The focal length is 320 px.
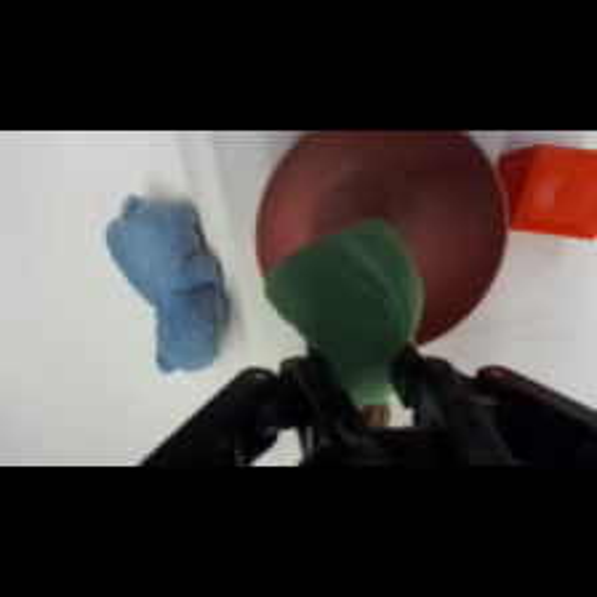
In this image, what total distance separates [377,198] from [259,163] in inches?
4.19

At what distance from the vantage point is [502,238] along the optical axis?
219 mm

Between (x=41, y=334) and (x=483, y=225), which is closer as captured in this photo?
(x=483, y=225)

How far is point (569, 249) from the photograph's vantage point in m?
0.269

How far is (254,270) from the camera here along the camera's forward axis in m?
0.311

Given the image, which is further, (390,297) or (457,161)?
(457,161)

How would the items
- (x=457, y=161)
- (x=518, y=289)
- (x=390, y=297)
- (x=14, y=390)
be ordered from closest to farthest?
(x=390, y=297), (x=457, y=161), (x=518, y=289), (x=14, y=390)

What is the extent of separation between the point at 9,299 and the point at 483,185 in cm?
47.4

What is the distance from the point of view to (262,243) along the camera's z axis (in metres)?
0.250

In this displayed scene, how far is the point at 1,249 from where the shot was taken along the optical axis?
340 millimetres

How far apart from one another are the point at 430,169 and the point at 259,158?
0.464 feet

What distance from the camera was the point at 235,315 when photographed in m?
0.327

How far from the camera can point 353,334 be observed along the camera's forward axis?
0.456ft

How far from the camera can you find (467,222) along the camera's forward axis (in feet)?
0.801

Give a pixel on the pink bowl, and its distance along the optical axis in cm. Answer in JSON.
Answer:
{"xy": [414, 201], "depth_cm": 27.1}

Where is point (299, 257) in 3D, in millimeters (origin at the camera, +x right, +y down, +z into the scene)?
(0, -21, 149)

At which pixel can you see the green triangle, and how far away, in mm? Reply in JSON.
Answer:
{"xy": [350, 305], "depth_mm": 141}

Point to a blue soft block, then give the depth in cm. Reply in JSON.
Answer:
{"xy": [171, 275], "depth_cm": 27.3}

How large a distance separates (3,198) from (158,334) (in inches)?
8.83

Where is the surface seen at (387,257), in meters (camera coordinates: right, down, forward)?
(0.040, -0.021, 0.147)
